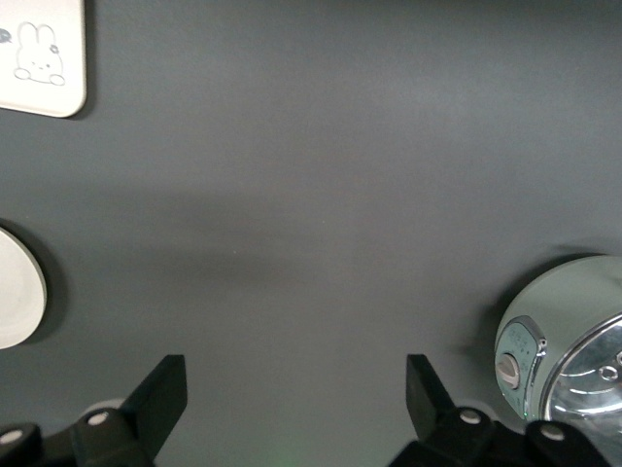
Which sits closer to the camera, the surface at (461, 416) or the pale green pot at (564, 341), in this frame?
the surface at (461, 416)

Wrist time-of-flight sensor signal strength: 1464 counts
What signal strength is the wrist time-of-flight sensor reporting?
The wrist time-of-flight sensor is reporting a signal strength of 1464 counts.

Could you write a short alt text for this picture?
A robot gripper reaches over a grey surface with a pale green appliance, a round white object and a bunny-decorated item at the edges.

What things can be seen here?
In view are two black gripper fingers, a pale green appliance with a dial and a clear lid, a round white object, and a cream-coloured item with a bunny drawing, all on or above a grey surface.

Where along the depth axis is the surface at (272, 73), counting from the camera? A rough figure will do.
43 cm

How far is the surface at (452, 365) from me, looking through this camera? A rough figure will do.
54 cm

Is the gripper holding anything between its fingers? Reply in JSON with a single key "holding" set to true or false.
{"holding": false}

